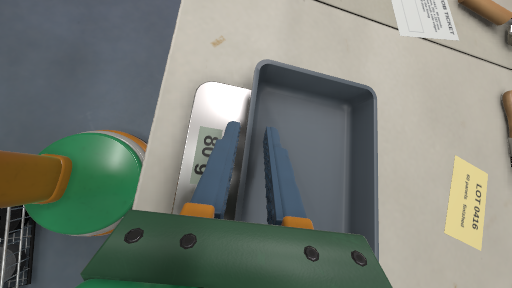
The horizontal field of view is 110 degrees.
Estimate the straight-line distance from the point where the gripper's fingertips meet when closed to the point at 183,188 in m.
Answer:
0.088

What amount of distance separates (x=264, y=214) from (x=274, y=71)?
0.152 m

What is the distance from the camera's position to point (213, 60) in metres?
0.228

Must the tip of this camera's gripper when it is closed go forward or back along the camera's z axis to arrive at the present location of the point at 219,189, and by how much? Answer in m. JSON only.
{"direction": "back", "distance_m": 0.081}

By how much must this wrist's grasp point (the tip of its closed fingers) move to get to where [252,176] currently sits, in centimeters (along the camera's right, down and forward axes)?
(0.0, 4.6, 2.8)

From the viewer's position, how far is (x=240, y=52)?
0.239m

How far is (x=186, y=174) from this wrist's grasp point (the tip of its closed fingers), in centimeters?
7.9

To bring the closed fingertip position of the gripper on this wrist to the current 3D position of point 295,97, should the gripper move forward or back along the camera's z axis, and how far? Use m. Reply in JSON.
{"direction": "forward", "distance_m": 0.056}

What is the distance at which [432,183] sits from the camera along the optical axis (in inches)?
10.96

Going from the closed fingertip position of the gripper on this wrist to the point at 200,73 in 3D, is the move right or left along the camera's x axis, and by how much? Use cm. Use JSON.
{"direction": "left", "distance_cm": 6.4}

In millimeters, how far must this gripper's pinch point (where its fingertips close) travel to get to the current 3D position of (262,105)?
57

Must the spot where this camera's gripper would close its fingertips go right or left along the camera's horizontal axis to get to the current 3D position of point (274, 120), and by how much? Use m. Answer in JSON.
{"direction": "right", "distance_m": 0.025}

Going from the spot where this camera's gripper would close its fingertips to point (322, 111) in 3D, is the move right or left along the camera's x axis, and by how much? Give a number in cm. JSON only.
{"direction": "right", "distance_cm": 8.7}

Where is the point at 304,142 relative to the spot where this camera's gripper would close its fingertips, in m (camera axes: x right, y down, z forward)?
(0.061, 0.009, 0.049)

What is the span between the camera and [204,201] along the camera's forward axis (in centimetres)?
7.9

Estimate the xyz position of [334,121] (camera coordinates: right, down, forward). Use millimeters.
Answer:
(100, -29, 231)

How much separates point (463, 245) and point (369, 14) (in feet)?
1.278

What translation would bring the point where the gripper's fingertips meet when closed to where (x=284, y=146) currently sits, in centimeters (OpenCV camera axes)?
(3.6, 1.4, 4.2)

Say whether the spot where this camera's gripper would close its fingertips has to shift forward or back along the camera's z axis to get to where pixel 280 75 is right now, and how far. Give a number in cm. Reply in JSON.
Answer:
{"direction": "forward", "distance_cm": 3.2}

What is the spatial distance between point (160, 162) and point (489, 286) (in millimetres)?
496
